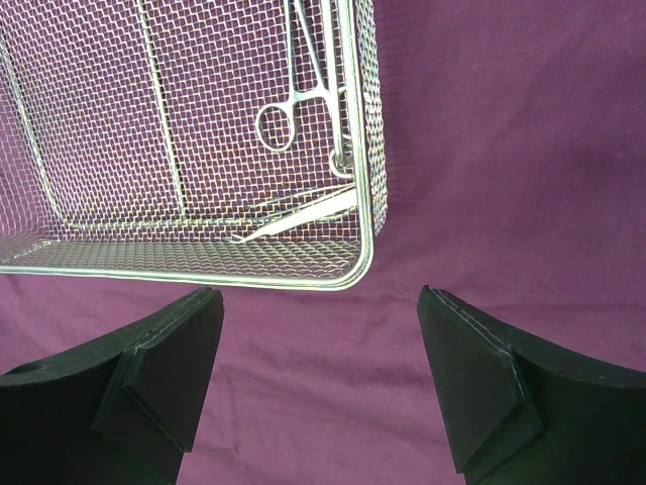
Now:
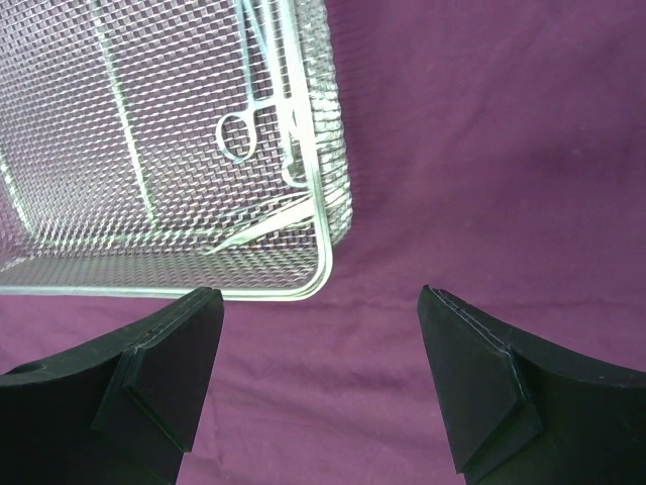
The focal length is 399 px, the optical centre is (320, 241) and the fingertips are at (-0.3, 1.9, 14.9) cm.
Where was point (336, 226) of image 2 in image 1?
[376, 220]
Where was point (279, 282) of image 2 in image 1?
[315, 272]
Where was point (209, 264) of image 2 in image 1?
[241, 252]
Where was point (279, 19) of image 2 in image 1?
[336, 9]
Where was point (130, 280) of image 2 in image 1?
[161, 265]
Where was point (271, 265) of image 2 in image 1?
[305, 255]
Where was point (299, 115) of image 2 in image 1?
[351, 106]
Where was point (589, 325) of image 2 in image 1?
[622, 329]
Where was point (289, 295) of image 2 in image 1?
[325, 285]
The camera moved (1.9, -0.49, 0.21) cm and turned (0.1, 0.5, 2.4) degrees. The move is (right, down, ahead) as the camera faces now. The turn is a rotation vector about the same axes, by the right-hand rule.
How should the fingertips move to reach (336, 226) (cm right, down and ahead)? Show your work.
In image 1: (376, 220)
Lens distortion: small
Without the rotation = (376, 220) rotated by (-0.1, -0.5, -2.4) degrees = (372, 218)
Parallax in x = 372 - 336 = 36 px
Pixels from centre = 372 - 320 = 52 px
Depth = (focal length * move right - pixels from centre * move ahead) / parallax = (399 * 1.9 - 52 * 0.21) / 36 = (758.1 - 10.92) / 36 = 747.18 / 36 = 20.8 cm
Right of the camera = (x - centre x) * depth / focal length = (336 - 320) * 20.8 / 399 = 0.8 cm
Down from the camera = (y - centre y) * depth / focal length = (226 - 241) * 20.8 / 399 = -0.8 cm
From the fingertips = (right, down, depth) - fingertips = (0.8, -0.8, 20.8) - (-0.3, 1.9, 14.9) = (1.1, -2.7, 5.9) cm
Would closing now pinch that exact spot? no
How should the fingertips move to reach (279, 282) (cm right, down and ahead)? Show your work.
In image 1: (315, 272)
Lens distortion: small
Without the rotation = (315, 272) rotated by (-0.1, -0.5, -2.4) degrees = (313, 273)
Parallax in x = 313 - 279 = 34 px
Pixels from centre = 313 - 320 = -7 px
Depth = (focal length * move right - pixels from centre * move ahead) / parallax = (399 * 1.9 - (-7) * 0.21) / 34 = (758.1 - (-1.47)) / 34 = 759.57 / 34 = 22.3 cm
Right of the camera = (x - centre x) * depth / focal length = (279 - 320) * 22.3 / 399 = -2.3 cm
Down from the camera = (y - centre y) * depth / focal length = (282 - 241) * 22.3 / 399 = 2.3 cm
From the fingertips = (right, down, depth) - fingertips = (-2.3, 2.3, 22.3) - (-0.3, 1.9, 14.9) = (-2.0, 0.4, 7.4) cm
Would closing now pinch that exact spot? no
